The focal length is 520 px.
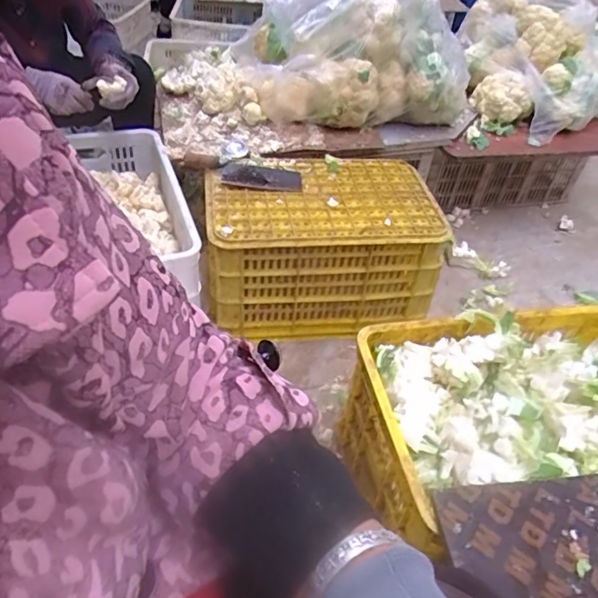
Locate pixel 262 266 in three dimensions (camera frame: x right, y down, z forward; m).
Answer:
(-0.076, -0.068, 1.088)

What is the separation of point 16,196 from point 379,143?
136.4 centimetres

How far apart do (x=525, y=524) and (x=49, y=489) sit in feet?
2.024

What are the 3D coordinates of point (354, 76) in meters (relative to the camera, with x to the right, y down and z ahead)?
(0.133, -0.538, 1.265)

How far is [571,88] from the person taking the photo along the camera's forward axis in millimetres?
1548

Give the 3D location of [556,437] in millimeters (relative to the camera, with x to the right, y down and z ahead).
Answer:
(409, 220, 830)

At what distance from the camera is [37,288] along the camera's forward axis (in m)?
0.174

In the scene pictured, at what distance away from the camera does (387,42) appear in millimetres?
1278

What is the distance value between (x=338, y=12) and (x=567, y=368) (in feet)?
3.761

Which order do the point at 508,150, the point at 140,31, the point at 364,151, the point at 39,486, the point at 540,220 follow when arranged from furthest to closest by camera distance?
the point at 140,31, the point at 540,220, the point at 508,150, the point at 364,151, the point at 39,486

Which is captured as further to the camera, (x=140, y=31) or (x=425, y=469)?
(x=140, y=31)

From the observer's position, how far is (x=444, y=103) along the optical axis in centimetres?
140.5

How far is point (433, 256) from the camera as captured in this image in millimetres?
1152

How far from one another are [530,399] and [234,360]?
66.7cm

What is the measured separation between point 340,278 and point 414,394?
1.154ft

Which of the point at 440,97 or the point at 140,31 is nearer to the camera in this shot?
the point at 440,97

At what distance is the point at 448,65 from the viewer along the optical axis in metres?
1.359

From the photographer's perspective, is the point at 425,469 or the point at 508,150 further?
the point at 508,150

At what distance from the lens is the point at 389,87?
142.8 centimetres

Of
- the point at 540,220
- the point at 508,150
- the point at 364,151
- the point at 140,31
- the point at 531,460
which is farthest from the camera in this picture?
the point at 140,31

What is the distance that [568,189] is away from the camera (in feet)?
5.840

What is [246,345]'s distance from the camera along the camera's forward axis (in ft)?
1.250
